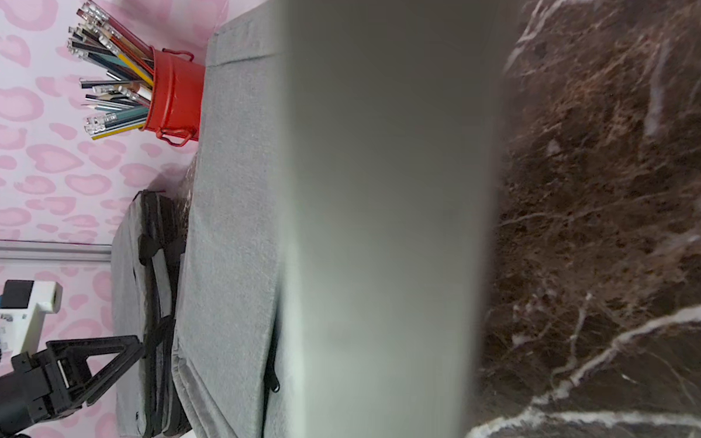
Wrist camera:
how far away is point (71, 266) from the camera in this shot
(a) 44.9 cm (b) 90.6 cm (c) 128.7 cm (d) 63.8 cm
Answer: b
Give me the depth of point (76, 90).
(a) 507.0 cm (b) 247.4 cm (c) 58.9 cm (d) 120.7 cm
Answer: c
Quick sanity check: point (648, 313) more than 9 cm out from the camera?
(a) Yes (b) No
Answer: a
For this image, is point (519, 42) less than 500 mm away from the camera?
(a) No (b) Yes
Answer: b
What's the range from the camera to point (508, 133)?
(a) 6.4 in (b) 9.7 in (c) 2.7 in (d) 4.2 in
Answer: b
